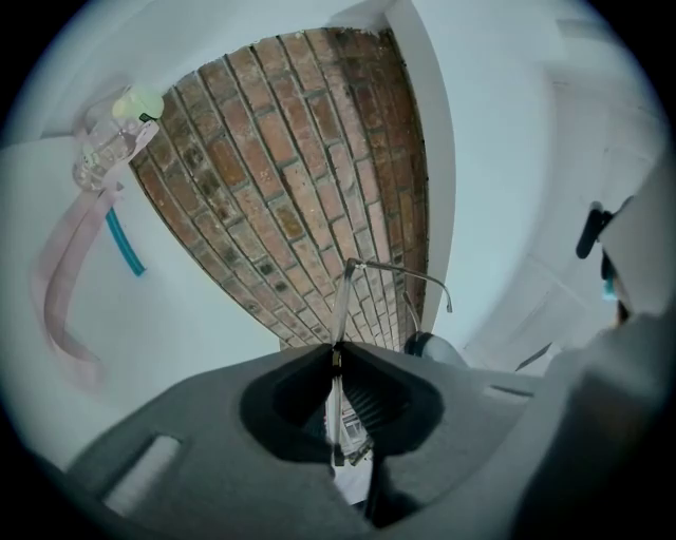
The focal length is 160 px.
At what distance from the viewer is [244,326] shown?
0.42 m

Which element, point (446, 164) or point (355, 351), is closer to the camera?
point (355, 351)

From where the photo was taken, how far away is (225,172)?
267 mm

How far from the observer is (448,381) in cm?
4.8

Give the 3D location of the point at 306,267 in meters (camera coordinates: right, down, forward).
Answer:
(-0.096, -0.001, 0.467)

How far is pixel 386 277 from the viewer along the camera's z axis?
0.64 meters

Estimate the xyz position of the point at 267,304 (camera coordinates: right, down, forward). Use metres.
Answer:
(-0.232, 0.119, 0.486)

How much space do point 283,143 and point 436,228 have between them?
1.638 feet

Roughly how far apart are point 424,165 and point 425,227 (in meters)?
0.23

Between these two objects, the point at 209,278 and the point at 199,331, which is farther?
the point at 209,278

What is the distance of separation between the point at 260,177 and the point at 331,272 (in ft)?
1.10

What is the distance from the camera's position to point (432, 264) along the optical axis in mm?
605

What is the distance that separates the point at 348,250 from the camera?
1.612ft

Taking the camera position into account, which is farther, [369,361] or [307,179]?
[307,179]

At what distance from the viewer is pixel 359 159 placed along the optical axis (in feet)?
1.17

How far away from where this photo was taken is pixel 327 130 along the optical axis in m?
0.30

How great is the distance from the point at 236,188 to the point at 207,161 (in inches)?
3.41

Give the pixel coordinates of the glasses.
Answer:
(341, 307)
